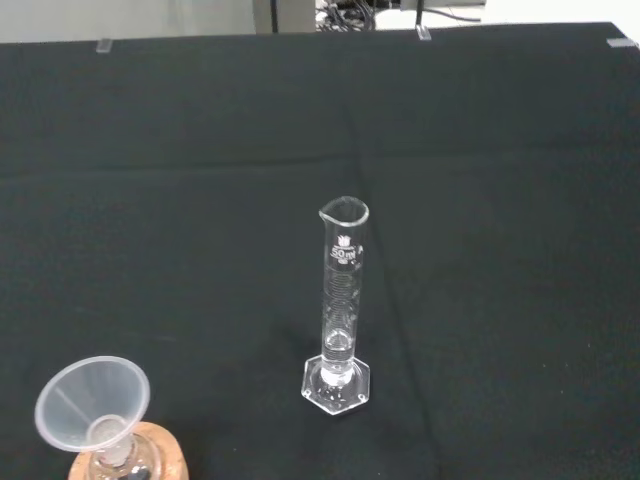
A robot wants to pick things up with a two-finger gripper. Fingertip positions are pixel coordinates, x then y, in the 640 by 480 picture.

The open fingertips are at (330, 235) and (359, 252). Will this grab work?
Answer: No

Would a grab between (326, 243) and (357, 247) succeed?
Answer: No

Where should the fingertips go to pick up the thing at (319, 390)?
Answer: [[314, 222], [378, 266]]

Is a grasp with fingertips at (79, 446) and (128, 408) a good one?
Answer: No

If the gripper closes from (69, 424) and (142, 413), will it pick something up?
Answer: No

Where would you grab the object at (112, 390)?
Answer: [[34, 462], [169, 391]]

